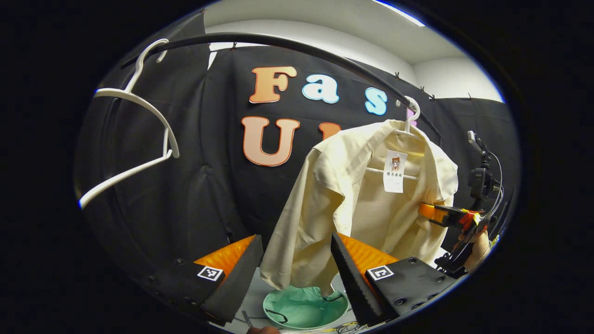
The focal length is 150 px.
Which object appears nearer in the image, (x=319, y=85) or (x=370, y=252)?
(x=370, y=252)

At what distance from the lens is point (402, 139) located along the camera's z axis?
23.5 cm

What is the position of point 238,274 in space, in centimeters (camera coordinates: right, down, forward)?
(-3.7, 7.6, 6.6)

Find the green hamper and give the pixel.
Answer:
[304,309]

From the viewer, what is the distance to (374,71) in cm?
78.7

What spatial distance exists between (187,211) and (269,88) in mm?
929

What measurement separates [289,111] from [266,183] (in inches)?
19.66

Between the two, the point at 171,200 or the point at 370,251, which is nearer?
the point at 370,251

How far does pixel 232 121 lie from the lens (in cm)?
80.2

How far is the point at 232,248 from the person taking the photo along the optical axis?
9.8cm

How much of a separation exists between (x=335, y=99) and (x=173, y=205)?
3.712ft

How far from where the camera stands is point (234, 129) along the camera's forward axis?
2.660 ft

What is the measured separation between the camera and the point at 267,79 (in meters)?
0.763

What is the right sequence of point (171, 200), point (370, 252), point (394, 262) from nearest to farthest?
point (394, 262)
point (370, 252)
point (171, 200)

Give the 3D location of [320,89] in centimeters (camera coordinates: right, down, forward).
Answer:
(15.4, -56.2, 79.7)

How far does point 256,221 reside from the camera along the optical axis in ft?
3.039

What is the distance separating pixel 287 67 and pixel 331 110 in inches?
17.59

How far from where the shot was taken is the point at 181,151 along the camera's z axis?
59.4 cm
